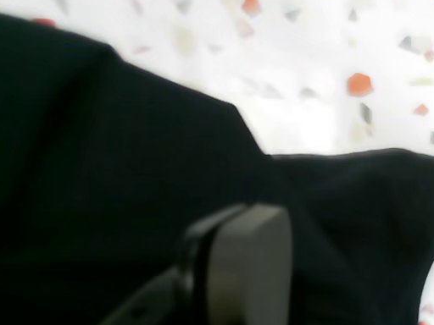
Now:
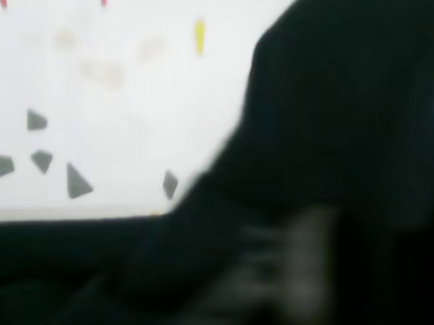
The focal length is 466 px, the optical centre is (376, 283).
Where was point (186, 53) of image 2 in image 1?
out of view
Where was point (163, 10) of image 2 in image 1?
out of view
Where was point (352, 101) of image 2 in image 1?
out of view
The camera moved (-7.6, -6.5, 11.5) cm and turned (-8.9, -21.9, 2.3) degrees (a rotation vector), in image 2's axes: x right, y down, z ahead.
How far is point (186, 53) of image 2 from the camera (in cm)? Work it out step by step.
In image 1: out of view, so can't triangulate
Depth by eye ~ 12.1 cm
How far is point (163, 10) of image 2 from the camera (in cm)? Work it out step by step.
In image 1: out of view, so can't triangulate
Depth by eye ~ 12.0 cm
